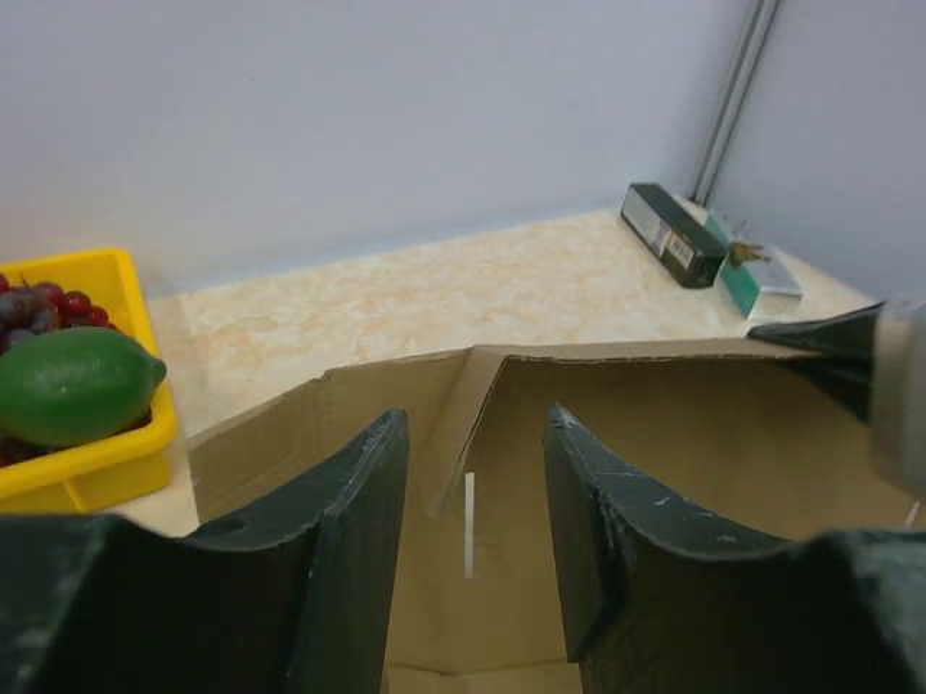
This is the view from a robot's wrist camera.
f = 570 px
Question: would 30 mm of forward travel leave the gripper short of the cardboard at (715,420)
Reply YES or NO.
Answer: YES

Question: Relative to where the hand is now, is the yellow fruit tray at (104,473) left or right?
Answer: left

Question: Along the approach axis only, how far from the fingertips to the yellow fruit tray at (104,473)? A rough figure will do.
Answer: 7 cm

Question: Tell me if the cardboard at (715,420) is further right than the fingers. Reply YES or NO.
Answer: YES

